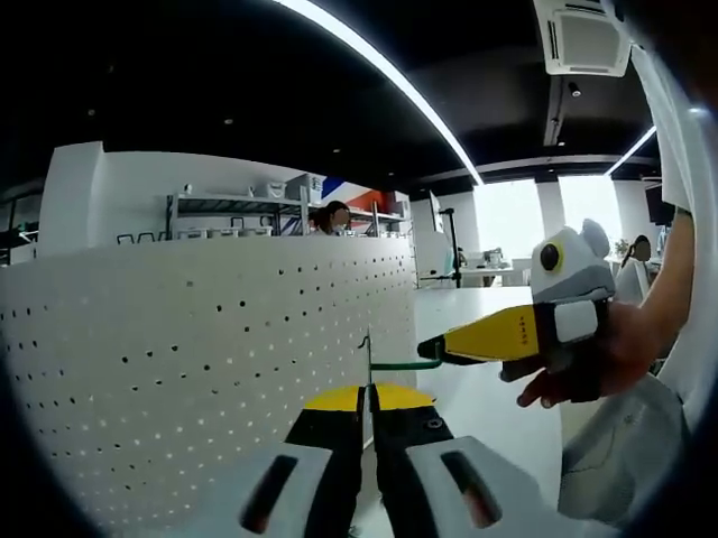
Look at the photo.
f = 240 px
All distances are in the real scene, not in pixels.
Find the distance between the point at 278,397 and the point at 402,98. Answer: ~3.041 meters
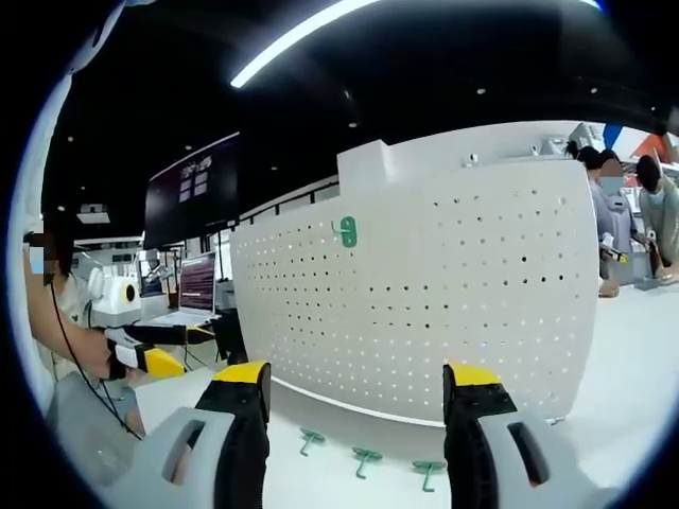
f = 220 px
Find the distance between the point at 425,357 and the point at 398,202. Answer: ~0.215 meters
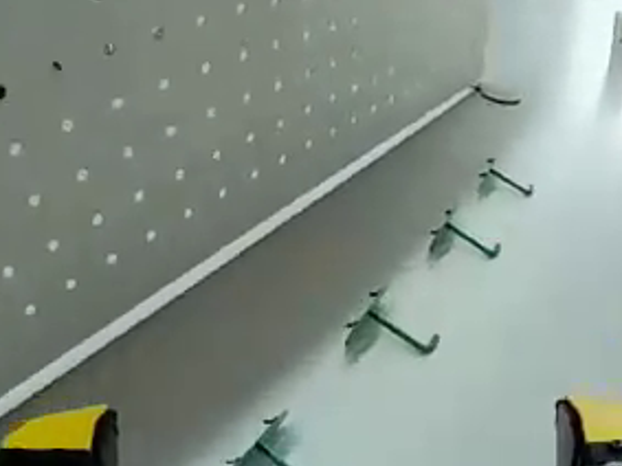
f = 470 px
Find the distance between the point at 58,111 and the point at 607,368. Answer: ~0.306 meters
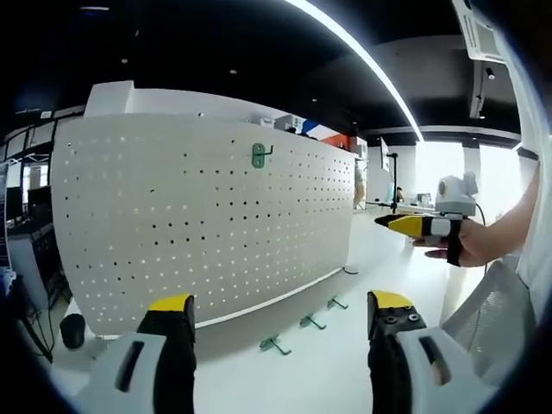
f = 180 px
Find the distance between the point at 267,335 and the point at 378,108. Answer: ~4.388 meters
